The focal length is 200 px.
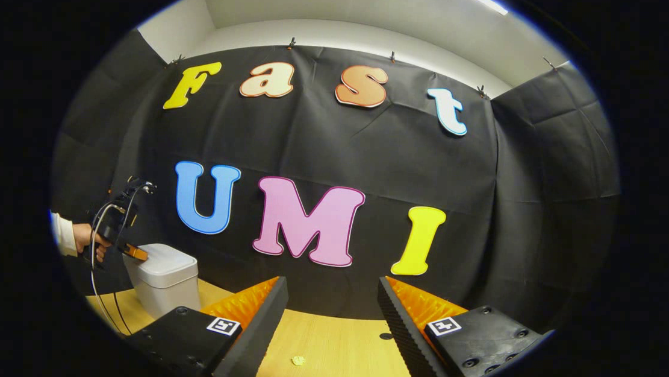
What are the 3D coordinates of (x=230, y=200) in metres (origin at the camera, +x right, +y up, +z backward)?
(-0.375, -0.046, -0.623)

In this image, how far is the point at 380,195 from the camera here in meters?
0.62

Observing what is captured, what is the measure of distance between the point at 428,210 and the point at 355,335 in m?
0.61

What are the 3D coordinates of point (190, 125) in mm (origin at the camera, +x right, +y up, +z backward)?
(-615, 317, -610)

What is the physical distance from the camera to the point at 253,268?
2.064 feet

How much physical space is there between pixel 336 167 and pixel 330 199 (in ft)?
0.40

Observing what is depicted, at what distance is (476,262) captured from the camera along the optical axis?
60.3cm

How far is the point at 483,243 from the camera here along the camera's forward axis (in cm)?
60.8

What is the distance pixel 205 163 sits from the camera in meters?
0.62

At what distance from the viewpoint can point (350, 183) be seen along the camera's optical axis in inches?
24.49

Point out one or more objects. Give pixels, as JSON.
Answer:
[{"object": "crumpled paper", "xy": [298, 360]}, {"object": "white desktop bin", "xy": [165, 284]}, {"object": "wooden tabletop", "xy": [343, 359]}, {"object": "cable", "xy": [93, 257]}]

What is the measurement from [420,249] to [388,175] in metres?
0.32

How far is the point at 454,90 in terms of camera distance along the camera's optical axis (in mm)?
665

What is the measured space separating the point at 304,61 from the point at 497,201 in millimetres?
1081

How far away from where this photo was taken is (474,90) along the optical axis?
670 millimetres
